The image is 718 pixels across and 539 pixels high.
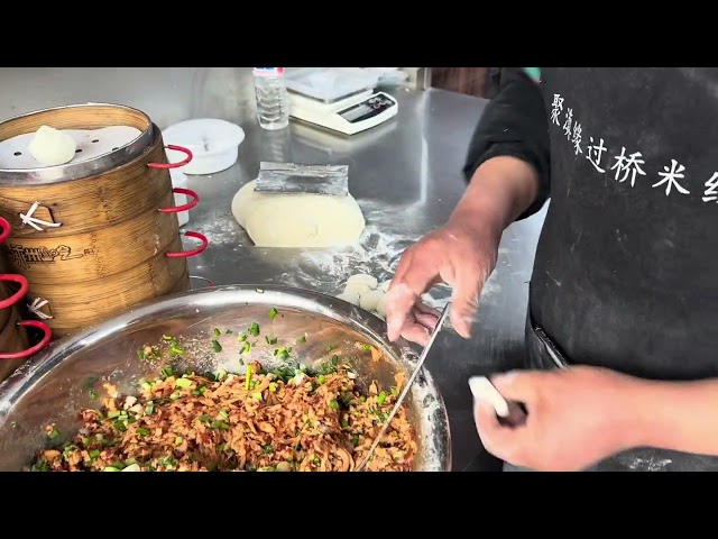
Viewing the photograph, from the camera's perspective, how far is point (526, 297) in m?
1.43

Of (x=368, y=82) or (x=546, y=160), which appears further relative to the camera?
(x=368, y=82)

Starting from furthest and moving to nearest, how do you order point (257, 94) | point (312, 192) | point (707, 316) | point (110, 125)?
point (257, 94) → point (312, 192) → point (110, 125) → point (707, 316)

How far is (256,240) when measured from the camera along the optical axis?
1.60 meters

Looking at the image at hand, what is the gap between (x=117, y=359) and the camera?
3.44 ft

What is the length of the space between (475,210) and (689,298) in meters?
0.37

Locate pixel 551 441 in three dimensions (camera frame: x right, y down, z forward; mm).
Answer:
(234, 209, 748)

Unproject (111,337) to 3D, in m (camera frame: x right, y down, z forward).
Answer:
(-0.41, 0.11, 1.02)

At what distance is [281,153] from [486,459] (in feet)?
4.20

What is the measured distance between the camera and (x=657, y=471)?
3.31 feet

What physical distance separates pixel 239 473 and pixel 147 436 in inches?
8.4

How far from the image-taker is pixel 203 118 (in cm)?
213

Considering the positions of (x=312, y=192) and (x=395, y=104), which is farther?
(x=395, y=104)

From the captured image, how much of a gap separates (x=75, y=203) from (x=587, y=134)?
76cm

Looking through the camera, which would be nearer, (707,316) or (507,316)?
(707,316)

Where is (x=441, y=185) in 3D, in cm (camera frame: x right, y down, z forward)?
(25, -25, 185)

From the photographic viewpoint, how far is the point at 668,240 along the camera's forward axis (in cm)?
84

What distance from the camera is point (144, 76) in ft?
6.28

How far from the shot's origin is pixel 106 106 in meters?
1.08

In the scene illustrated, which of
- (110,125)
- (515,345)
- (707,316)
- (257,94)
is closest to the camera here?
(707,316)

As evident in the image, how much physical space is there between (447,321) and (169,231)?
602 mm

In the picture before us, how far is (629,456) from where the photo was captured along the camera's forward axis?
40.0 inches

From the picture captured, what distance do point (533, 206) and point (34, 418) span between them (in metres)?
0.95
